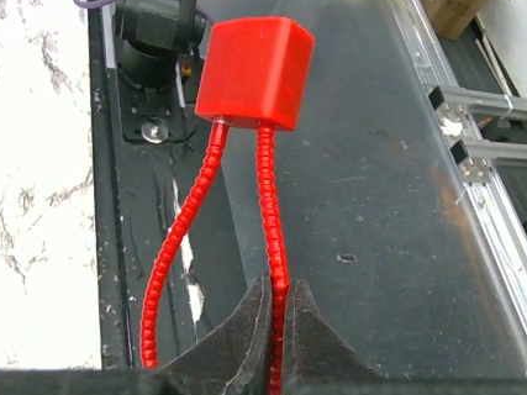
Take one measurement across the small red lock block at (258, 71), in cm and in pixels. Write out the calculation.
Real size: about 3.2 cm
Edge pixels: (206, 60), (305, 82)
Size in the image = sqrt((305 - 206)^2 + (82 - 60)^2) = 101 px
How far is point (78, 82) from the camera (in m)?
0.557
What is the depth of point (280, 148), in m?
0.630
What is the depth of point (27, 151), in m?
0.494
